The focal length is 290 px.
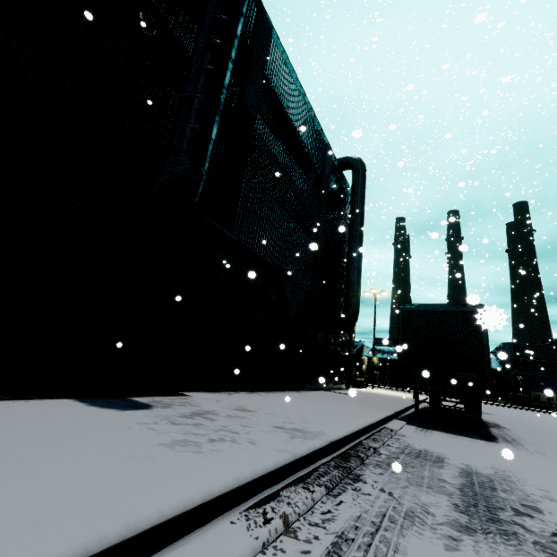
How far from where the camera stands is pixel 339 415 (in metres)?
7.37

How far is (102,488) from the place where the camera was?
202cm

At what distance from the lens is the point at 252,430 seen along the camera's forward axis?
439 centimetres

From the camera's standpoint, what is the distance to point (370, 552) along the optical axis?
219 cm

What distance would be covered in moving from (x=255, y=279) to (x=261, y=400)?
4.55 m

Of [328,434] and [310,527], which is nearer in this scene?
[310,527]

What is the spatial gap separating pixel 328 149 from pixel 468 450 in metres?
16.9

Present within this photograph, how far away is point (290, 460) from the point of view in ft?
10.6

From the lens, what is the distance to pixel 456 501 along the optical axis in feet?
11.3

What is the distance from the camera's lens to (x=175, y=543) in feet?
6.03

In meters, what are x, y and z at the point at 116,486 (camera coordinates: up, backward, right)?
(-1.52, -2.07, -1.18)

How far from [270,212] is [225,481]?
428 inches

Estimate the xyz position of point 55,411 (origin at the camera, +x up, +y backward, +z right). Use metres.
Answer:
(-1.80, -3.86, -3.02)

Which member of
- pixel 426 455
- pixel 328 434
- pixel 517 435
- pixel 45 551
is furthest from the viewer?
pixel 517 435

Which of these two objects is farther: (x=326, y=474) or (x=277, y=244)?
(x=277, y=244)

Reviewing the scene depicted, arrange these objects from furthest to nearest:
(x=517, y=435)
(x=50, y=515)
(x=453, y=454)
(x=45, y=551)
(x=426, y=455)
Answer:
(x=517, y=435)
(x=453, y=454)
(x=426, y=455)
(x=50, y=515)
(x=45, y=551)

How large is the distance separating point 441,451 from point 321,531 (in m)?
5.03

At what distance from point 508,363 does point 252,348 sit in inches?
2206

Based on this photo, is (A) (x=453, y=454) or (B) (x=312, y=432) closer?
(B) (x=312, y=432)

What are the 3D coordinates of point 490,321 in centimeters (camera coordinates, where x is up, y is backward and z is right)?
(-28, -188, 138)

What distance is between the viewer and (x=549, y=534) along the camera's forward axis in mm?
2896

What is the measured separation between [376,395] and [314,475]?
17.7 metres

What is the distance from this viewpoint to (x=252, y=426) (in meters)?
4.60
